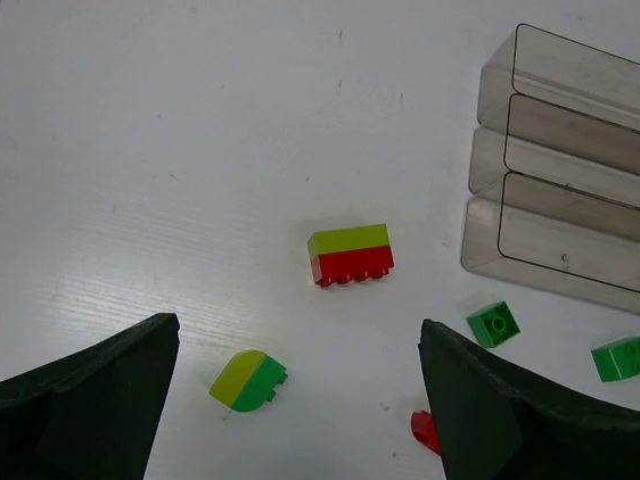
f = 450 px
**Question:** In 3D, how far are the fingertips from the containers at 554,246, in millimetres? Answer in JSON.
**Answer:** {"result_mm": 390}

